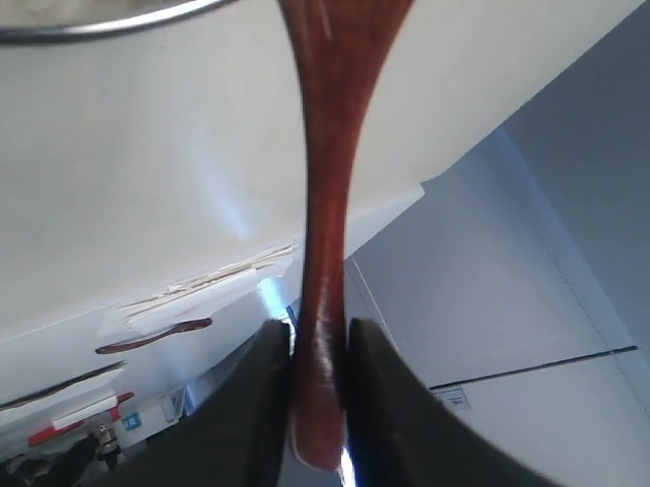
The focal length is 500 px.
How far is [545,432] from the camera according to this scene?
1112 mm

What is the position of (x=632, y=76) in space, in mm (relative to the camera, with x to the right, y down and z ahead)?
(415, -197, 680)

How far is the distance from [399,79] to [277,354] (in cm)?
27.0

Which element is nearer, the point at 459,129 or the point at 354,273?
the point at 459,129

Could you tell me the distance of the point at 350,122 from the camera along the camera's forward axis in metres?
0.091

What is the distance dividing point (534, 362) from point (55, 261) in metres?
0.999

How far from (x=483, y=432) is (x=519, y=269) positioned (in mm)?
517

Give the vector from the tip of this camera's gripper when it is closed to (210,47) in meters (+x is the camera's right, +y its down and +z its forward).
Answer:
(-0.047, -0.106, 0.093)

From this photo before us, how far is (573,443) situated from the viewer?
41.53 inches

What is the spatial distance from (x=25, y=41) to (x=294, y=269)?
66.2 cm

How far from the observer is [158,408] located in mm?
2542

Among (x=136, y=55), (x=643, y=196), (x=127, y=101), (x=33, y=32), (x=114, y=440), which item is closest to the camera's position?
(x=33, y=32)

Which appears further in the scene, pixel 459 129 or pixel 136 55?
pixel 459 129

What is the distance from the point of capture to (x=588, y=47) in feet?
1.526

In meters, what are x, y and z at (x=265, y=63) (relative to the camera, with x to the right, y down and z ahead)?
(-0.028, -0.077, 0.242)

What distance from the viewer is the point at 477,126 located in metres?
0.534

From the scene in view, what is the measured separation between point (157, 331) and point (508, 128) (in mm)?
675

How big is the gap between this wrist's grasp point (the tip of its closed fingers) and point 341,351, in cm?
1.4

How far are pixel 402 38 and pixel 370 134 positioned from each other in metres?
0.122

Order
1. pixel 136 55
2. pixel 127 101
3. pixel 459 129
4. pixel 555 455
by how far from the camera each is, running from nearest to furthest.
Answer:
pixel 136 55 → pixel 127 101 → pixel 459 129 → pixel 555 455

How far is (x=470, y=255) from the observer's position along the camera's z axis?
1128mm

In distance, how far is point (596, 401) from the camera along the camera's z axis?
0.972 metres

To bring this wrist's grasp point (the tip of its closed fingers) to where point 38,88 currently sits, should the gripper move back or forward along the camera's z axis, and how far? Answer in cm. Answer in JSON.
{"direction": "forward", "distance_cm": 6.8}

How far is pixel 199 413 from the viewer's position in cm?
7.7

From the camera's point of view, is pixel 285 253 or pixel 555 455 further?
pixel 555 455

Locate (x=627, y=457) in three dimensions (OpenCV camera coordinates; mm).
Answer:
(571, 442, 948)

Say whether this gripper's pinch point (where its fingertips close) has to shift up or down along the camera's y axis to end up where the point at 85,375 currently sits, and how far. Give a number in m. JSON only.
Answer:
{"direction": "down", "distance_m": 0.198}
